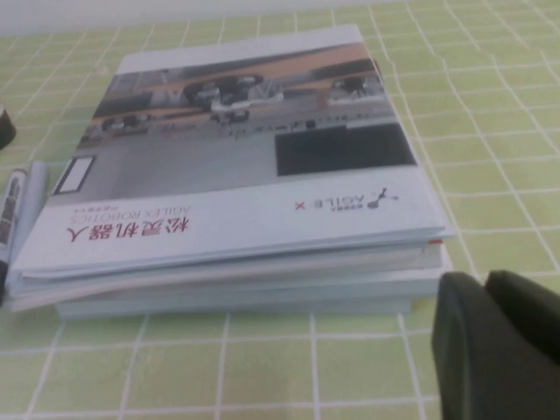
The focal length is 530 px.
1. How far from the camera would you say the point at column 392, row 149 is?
Depth: 30.3 centimeters.
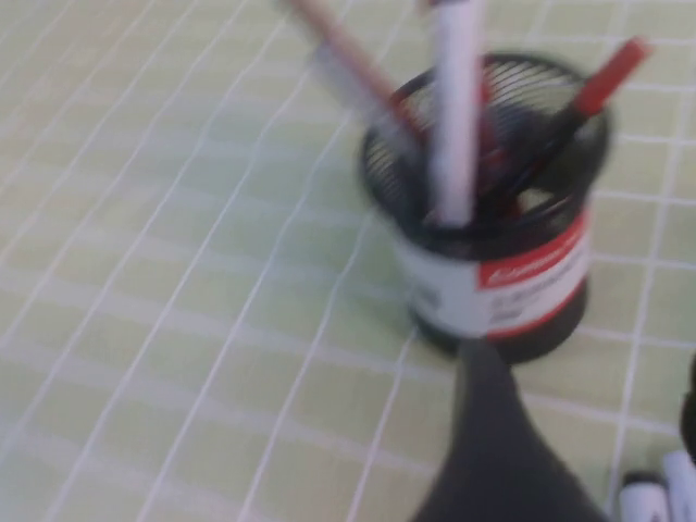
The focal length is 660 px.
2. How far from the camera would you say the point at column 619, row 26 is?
Depth: 40.6 centimeters.
